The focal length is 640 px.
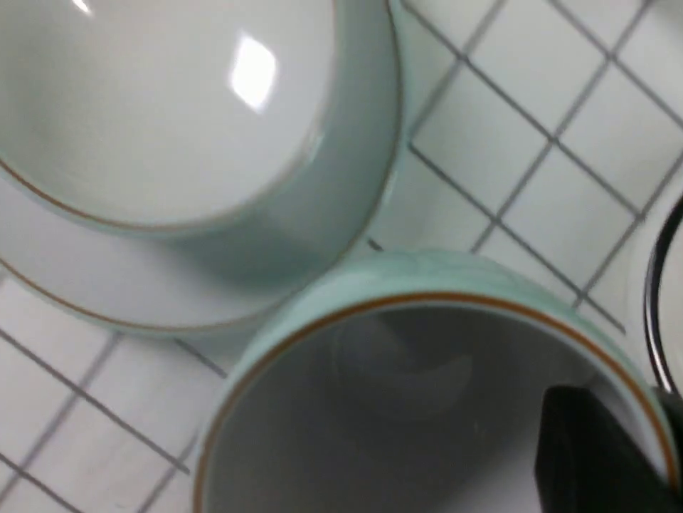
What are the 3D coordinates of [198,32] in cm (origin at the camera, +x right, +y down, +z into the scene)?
(-5.2, -8.2, 24.2)

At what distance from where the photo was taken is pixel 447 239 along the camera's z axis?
10.54 inches

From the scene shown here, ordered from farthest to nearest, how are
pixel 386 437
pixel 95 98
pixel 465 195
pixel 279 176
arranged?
pixel 465 195, pixel 95 98, pixel 279 176, pixel 386 437

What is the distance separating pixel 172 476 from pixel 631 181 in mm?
227

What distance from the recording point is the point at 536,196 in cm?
26.7

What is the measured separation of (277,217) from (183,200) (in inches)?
1.80

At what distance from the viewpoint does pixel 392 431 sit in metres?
0.171

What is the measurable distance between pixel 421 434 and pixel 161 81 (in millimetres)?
158

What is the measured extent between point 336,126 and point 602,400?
16.4cm

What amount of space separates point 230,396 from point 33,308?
0.619ft

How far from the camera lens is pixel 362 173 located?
248mm

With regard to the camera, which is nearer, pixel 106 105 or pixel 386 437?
pixel 386 437

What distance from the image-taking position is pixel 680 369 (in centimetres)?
24.6

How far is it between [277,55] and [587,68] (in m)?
0.127

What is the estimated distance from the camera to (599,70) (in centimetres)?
26.3

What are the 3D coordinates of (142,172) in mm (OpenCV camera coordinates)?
(-68, -29, 227)

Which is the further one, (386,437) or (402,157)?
(402,157)

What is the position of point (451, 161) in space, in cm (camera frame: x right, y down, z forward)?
(4.5, -3.9, 26.5)

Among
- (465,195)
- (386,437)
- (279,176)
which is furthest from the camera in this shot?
(465,195)

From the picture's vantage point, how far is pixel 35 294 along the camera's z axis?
244 mm

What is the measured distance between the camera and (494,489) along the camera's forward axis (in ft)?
0.492

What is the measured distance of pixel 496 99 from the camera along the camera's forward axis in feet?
0.862

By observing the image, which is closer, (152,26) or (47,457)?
(152,26)
